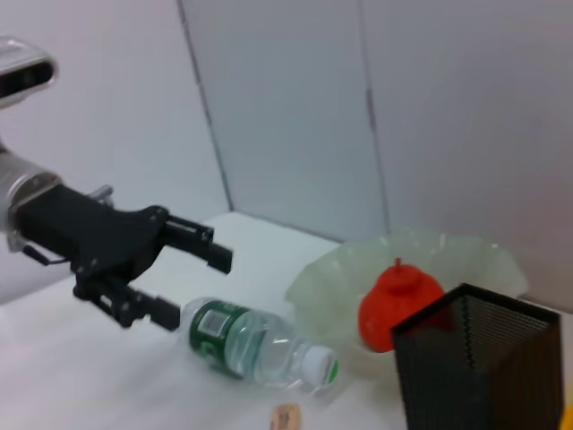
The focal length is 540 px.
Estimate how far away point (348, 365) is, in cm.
49.9
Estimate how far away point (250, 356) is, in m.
0.481
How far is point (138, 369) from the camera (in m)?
0.570
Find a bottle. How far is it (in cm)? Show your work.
Location: (254, 345)
Edge pixels: (250, 381), (267, 312)
Apparent span = sqrt((267 - 250)**2 + (381 - 312)**2) = 71 px
Actual span ~ 6.4 cm
Distance = focal length * actual span / apparent span = 540 * 6.4 / 71 = 48.7 cm
